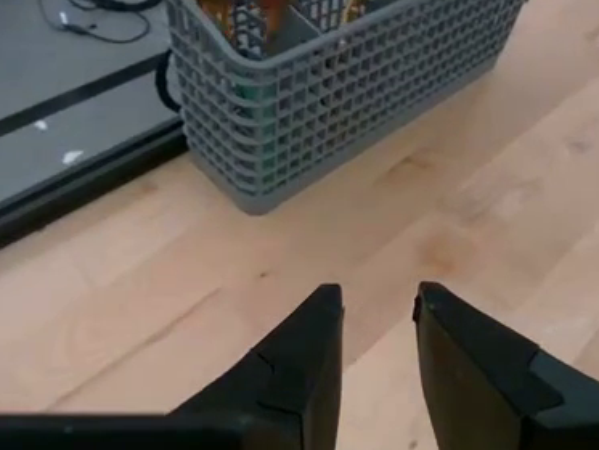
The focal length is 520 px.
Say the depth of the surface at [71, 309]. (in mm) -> 319 millimetres
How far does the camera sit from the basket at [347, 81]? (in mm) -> 328 millimetres
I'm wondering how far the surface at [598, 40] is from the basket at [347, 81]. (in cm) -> 36.6 centimetres
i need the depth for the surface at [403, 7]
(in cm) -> 31.2 centimetres
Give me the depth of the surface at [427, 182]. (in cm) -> 39.8 centimetres
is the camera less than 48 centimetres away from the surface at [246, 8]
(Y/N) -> Y
